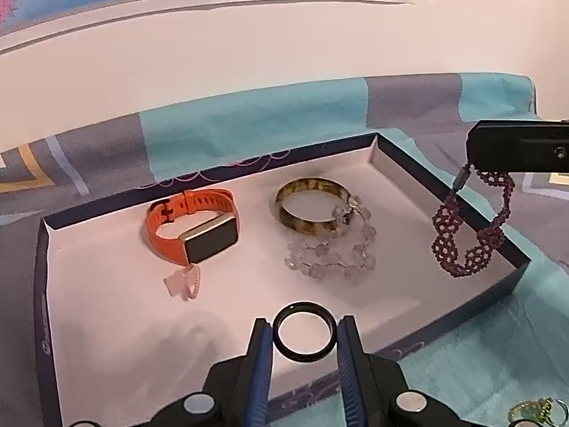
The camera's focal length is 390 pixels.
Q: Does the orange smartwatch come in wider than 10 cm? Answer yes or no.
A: No
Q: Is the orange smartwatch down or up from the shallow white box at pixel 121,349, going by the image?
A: Up
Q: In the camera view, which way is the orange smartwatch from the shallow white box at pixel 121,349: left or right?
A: Right
